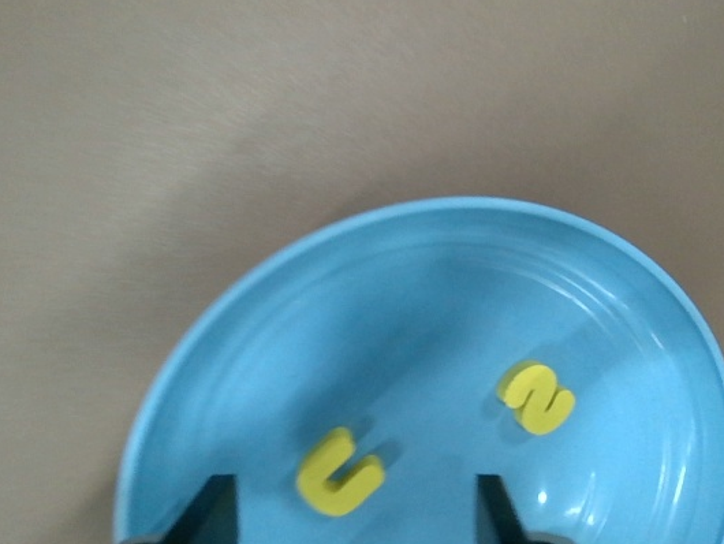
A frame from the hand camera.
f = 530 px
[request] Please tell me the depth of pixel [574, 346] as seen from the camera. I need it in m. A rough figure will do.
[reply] Around 0.18 meters
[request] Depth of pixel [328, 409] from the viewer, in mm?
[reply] Around 171 millimeters
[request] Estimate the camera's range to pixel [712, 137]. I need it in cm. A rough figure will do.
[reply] Around 18 centimeters
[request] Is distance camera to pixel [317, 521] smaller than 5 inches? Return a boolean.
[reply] False
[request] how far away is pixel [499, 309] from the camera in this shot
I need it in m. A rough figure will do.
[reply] Around 0.17 meters
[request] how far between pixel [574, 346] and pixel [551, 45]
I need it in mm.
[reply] Around 100 millimeters
